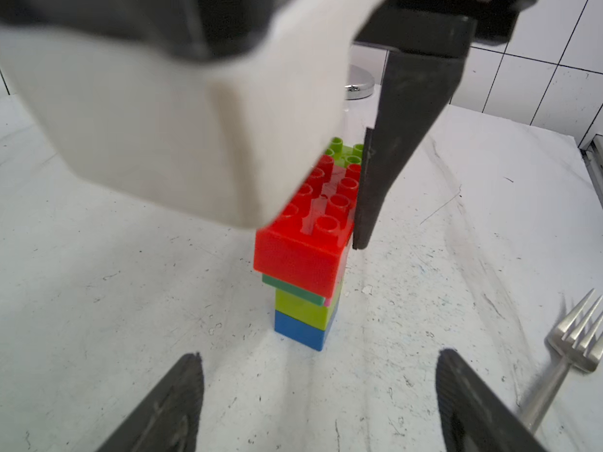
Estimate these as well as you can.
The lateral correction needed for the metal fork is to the right.
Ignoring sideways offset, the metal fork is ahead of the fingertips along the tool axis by 7.0 centimeters.
